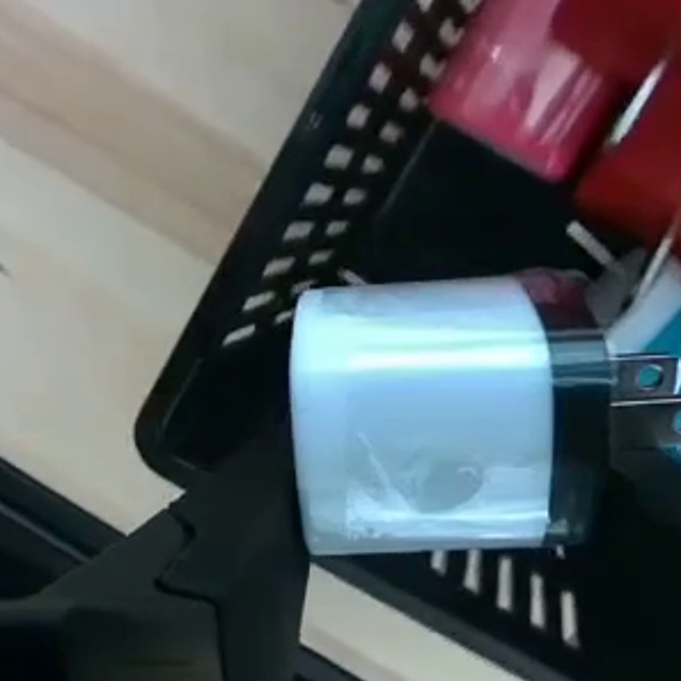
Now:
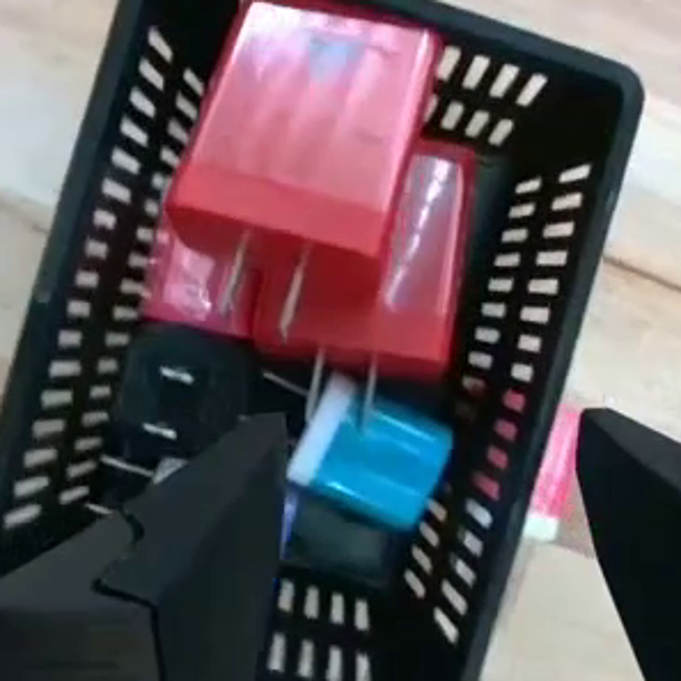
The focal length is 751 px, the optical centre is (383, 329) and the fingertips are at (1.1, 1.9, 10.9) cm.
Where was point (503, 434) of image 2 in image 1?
out of view
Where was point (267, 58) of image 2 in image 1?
out of view
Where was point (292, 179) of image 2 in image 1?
out of view
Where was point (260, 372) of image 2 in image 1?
[566, 224]
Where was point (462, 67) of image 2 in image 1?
out of view
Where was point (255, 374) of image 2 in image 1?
[558, 230]
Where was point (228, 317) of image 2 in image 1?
[549, 146]
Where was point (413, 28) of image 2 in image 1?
out of view
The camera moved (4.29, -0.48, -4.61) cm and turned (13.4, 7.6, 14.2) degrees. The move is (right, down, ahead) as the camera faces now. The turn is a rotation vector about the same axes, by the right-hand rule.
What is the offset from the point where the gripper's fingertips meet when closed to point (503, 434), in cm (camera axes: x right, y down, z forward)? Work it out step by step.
In image 1: out of view, so can't triangulate
Depth by eye ≈ 17.5 cm
Right of the camera = (x - centre x) × depth / focal length = (503 - 383) × 17.5 / 751 = 2.8 cm
Down from the camera = (y - centre y) × depth / focal length = (434 - 329) × 17.5 / 751 = 2.4 cm
Offset = (right, down, depth) - fingertips = (2.8, 2.4, 17.5) - (1.1, 1.9, 10.9) = (1.7, 0.5, 6.6) cm
Would closing now pinch that exact spot? no
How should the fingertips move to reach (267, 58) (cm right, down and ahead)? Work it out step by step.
In image 1: out of view, so can't triangulate
Depth by eye ≈ 15.5 cm
Right of the camera = (x - centre x) × depth / focal length = (267 - 383) × 15.5 / 751 = -2.4 cm
Down from the camera = (y - centre y) × depth / focal length = (58 - 329) × 15.5 / 751 = -5.6 cm
Offset = (right, down, depth) - fingertips = (-2.4, -5.6, 15.5) - (1.1, 1.9, 10.9) = (-3.5, -7.5, 4.6) cm
Would closing now pinch that exact spot? no
